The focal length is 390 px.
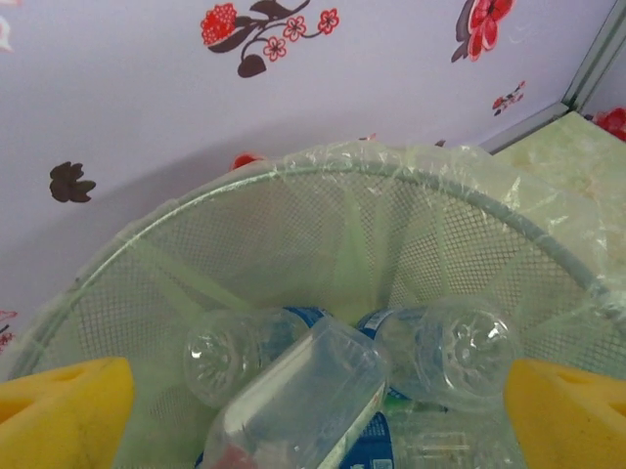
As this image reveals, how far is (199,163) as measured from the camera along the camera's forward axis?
360mm

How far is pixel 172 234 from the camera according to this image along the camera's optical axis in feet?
0.679

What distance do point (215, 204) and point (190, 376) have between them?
0.131 meters

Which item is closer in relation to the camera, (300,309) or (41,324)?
(41,324)

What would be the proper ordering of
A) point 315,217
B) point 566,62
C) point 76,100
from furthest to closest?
1. point 566,62
2. point 76,100
3. point 315,217

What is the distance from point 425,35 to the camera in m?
0.395

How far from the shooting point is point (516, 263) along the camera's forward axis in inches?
7.56

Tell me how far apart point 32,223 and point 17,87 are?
0.381 feet

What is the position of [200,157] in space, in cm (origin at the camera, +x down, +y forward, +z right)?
(-7.1, 35.7, -10.5)

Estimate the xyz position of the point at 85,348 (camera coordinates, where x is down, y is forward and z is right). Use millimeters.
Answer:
(55, 183, -109)

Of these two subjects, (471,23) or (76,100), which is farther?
(471,23)

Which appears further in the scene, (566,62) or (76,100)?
(566,62)

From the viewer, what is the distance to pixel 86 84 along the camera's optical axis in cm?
26.4

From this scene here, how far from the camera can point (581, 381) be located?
78 mm

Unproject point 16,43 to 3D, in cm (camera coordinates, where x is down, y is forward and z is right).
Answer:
(-11.5, 22.9, -17.8)

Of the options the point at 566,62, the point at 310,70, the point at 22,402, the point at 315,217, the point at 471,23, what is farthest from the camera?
the point at 566,62

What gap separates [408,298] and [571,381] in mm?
209

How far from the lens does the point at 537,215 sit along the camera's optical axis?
0.581 feet

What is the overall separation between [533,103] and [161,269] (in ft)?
2.105

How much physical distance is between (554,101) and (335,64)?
48.8cm

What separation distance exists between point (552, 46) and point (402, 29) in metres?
0.298

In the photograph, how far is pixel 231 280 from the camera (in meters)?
0.256

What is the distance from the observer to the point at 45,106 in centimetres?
26.0
